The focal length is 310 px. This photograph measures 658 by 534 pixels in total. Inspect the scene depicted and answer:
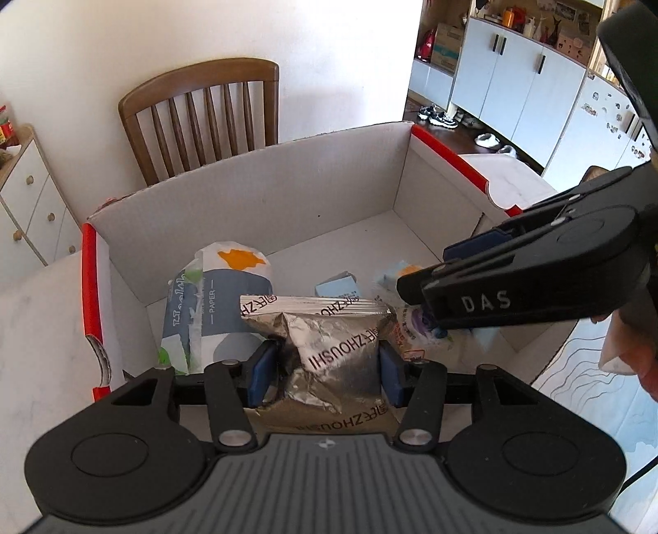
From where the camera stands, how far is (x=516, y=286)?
79 millimetres

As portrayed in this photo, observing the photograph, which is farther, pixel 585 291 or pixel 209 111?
pixel 209 111

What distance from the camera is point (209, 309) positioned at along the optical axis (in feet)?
0.561

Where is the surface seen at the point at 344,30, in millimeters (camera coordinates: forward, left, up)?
(743, -59, 763)

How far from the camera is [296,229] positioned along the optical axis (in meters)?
0.276

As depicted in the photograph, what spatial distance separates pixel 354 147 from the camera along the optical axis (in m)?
0.238

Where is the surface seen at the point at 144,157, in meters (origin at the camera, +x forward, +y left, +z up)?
(0.721, 0.516, 0.331)

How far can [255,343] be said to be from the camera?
166 mm

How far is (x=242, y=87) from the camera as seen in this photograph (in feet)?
2.429

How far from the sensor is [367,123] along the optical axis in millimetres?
1082

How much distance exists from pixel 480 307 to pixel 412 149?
0.208 m

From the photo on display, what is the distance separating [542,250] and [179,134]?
0.933m

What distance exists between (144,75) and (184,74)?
0.387ft

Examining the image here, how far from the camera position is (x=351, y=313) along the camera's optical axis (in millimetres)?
153

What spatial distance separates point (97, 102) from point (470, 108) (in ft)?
7.898

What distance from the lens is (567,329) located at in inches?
5.36

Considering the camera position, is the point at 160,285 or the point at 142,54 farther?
the point at 142,54

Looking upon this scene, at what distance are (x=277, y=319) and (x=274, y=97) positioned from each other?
0.820 m

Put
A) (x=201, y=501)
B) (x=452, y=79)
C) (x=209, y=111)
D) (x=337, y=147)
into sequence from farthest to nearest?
(x=452, y=79), (x=209, y=111), (x=337, y=147), (x=201, y=501)

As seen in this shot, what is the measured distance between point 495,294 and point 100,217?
221 millimetres

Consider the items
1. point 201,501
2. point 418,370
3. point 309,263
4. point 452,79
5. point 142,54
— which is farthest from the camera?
point 452,79

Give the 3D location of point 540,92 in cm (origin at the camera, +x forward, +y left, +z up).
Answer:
(136.6, -138.9, 117.1)

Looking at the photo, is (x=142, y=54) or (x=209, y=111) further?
(x=209, y=111)
